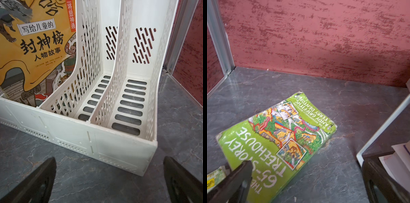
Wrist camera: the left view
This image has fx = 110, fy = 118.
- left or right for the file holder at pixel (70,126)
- left
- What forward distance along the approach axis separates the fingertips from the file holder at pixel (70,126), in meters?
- 0.062 m
